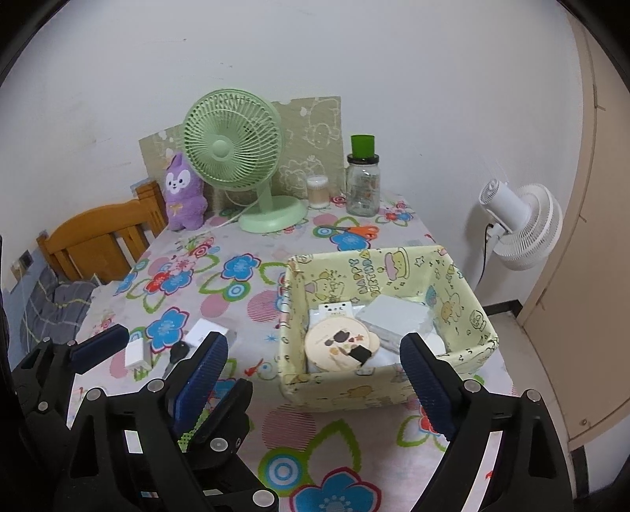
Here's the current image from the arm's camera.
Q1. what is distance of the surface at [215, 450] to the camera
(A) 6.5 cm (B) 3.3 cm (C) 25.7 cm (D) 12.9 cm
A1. (A)

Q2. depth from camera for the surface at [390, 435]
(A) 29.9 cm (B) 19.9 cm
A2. (B)

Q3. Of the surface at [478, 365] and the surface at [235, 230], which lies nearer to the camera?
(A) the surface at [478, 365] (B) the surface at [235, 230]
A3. (A)

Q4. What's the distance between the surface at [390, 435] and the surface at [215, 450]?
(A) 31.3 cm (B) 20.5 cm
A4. (B)

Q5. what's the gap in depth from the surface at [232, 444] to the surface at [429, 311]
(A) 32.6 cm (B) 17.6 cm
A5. (B)

